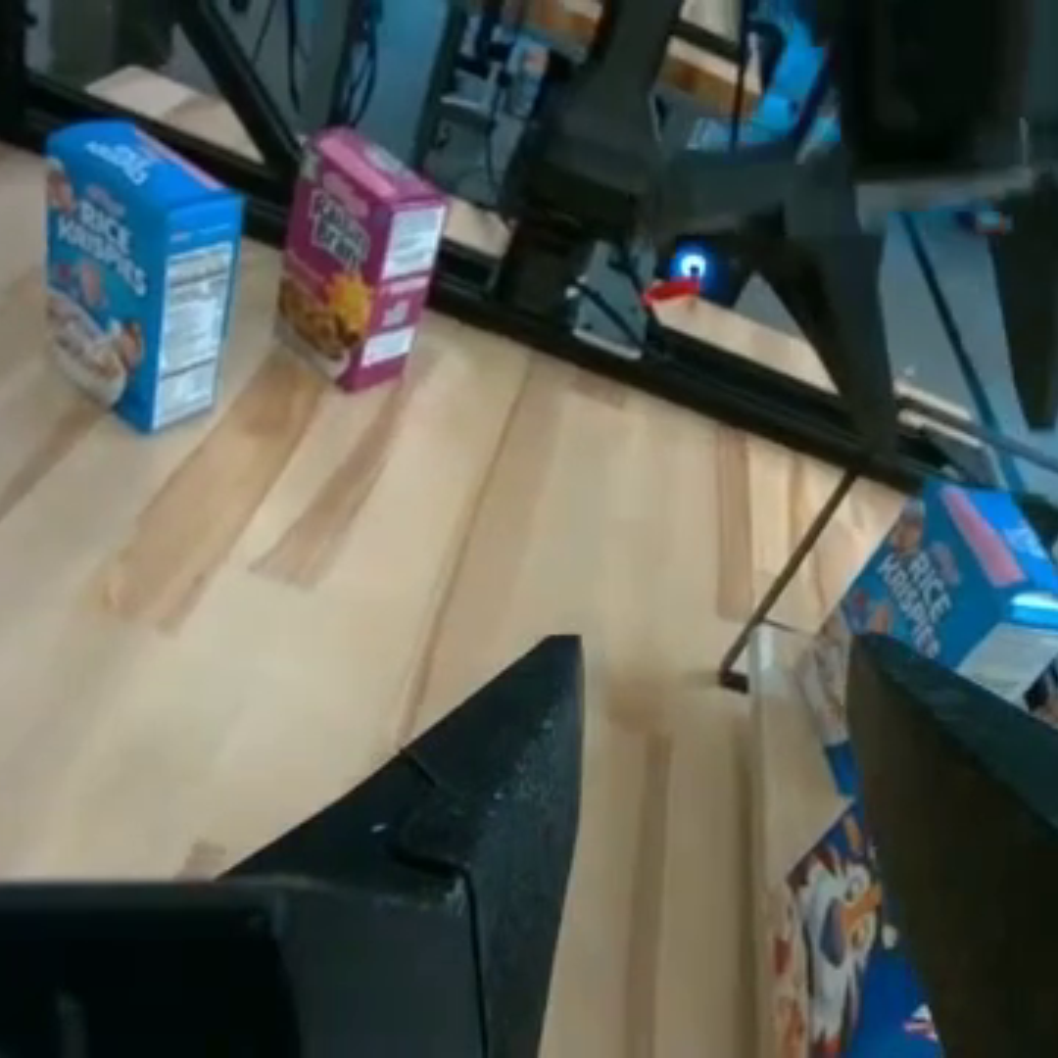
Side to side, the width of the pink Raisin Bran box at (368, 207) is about 8.3 centimetres.
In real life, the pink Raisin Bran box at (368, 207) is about 12.3 centimetres long.
